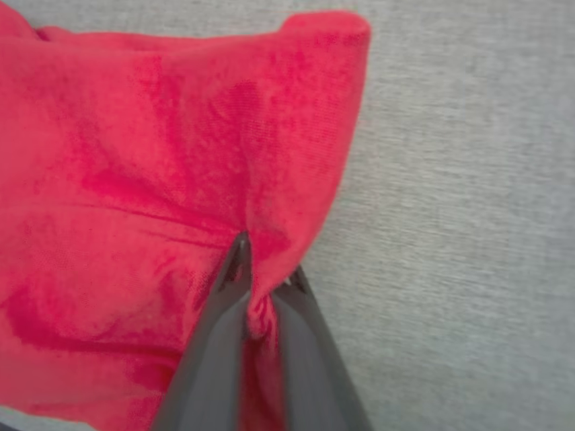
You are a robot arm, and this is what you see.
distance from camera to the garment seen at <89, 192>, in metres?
Approximately 0.129 m.
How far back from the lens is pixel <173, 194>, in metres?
0.124 m or so.
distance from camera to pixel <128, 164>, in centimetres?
12.5 cm or so.
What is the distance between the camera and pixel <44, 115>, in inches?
Maybe 5.0 in.
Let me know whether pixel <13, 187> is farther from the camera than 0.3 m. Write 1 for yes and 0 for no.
0
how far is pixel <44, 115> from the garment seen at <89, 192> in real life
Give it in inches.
The distance is about 1.5 in.
